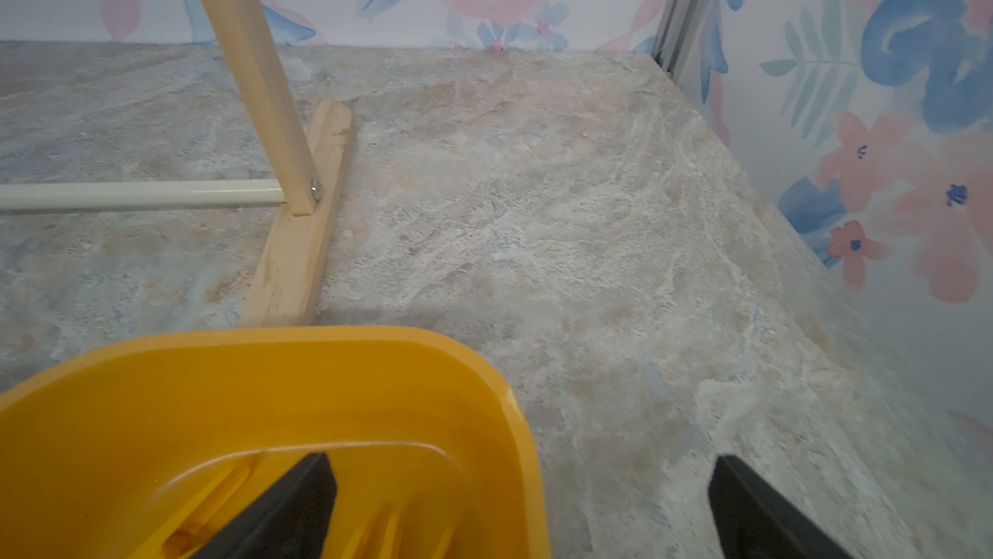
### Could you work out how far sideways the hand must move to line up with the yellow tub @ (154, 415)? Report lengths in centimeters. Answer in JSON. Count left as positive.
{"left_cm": 13.7}

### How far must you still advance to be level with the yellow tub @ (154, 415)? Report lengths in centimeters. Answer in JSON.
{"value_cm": 3.8}

